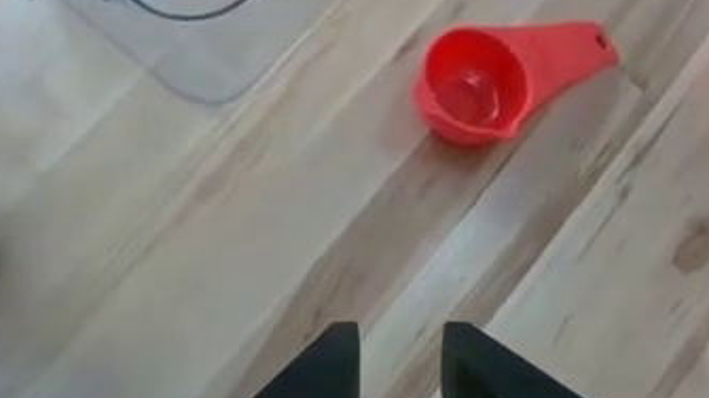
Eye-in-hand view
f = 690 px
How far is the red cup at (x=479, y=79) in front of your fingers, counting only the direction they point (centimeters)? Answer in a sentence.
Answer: The along-axis distance from the fingertips to the red cup at (x=479, y=79) works out to 28.8 cm.
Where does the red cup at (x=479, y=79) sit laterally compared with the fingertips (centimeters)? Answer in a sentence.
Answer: Measured left/right from the fingertips, the red cup at (x=479, y=79) sits 6.3 cm right.
